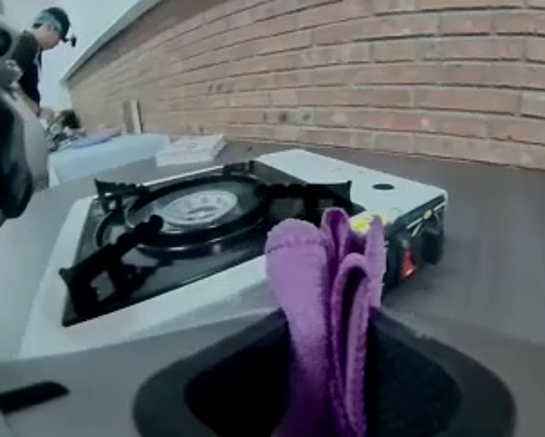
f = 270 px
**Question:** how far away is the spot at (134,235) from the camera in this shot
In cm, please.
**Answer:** The picture puts the spot at (134,235) at a depth of 17.9 centimetres.

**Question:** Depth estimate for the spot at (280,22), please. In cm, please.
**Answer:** From the viewpoint of this photo, the spot at (280,22) is 73.2 centimetres away.

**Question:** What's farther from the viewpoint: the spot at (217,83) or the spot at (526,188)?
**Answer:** In terms of distance to the camera, between the spot at (217,83) and the spot at (526,188) the larger belongs to the spot at (217,83).

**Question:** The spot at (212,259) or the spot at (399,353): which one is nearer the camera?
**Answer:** Between the spot at (212,259) and the spot at (399,353), the one closer to the camera is the spot at (399,353).

